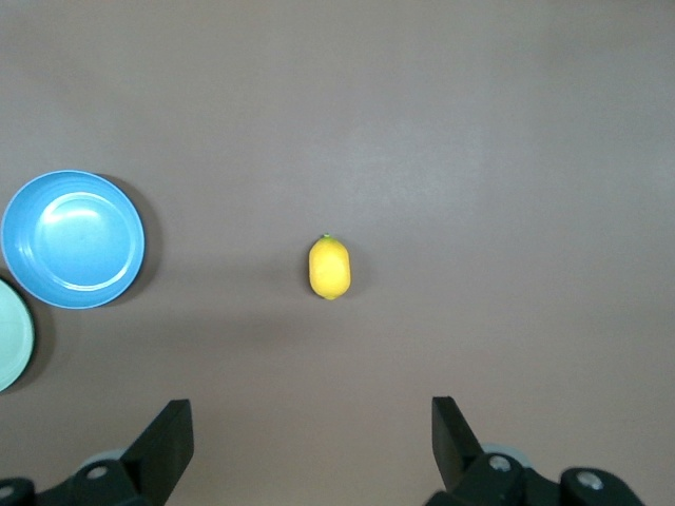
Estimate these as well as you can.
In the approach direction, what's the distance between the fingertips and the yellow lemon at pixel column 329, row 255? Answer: Roughly 0.394 m.
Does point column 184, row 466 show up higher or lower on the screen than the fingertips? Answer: Lower.
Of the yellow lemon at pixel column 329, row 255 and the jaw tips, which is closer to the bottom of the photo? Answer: The jaw tips.
